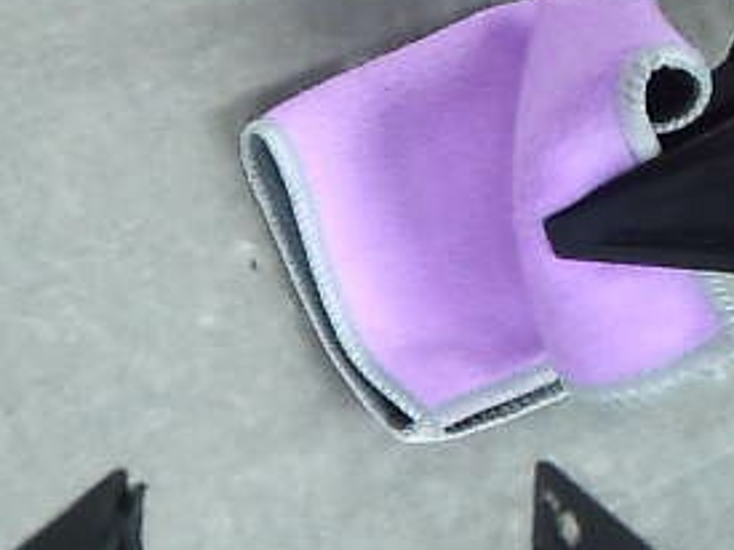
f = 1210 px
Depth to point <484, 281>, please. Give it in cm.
35.6
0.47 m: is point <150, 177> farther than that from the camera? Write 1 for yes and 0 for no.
0
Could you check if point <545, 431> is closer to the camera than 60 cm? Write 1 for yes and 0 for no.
1
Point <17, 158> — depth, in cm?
33.2
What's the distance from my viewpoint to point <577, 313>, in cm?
29.1
